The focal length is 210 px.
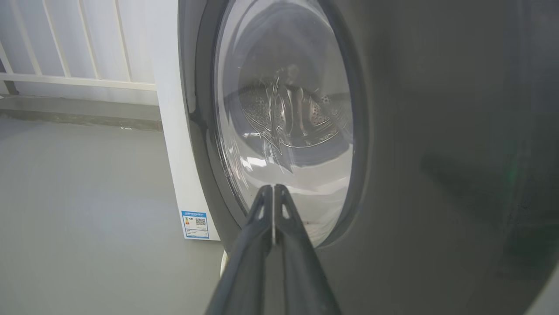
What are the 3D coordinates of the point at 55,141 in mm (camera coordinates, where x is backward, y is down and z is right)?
(-1067, -57, -1125)

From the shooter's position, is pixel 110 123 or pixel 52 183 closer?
pixel 52 183

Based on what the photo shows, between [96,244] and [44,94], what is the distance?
1.332 m

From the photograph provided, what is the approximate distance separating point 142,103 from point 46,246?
987 millimetres

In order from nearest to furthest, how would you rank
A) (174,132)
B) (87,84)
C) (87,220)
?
(174,132)
(87,220)
(87,84)

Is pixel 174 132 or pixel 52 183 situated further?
pixel 52 183

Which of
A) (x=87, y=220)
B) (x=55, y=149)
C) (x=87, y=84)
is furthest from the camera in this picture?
(x=87, y=84)

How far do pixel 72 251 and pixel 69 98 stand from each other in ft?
4.050

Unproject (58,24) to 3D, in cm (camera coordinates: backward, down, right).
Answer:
(-103.0, -64.8, -109.5)

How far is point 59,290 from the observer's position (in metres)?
0.495

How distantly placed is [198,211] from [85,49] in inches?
46.75

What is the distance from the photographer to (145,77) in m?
1.204

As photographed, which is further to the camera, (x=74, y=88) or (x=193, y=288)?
(x=74, y=88)

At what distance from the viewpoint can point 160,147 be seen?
1.111 meters

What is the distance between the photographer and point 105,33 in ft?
3.511

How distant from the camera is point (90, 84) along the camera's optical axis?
1.224 meters

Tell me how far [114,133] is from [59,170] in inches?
14.64

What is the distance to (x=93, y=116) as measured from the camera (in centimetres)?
121.5

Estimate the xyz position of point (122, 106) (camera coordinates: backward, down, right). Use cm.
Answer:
(-135.3, -29.5, -97.0)

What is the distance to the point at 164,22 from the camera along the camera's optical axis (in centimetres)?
36.9

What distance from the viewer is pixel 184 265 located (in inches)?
23.01

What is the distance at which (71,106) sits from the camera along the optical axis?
127.9cm

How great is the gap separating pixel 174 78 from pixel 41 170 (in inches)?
36.11
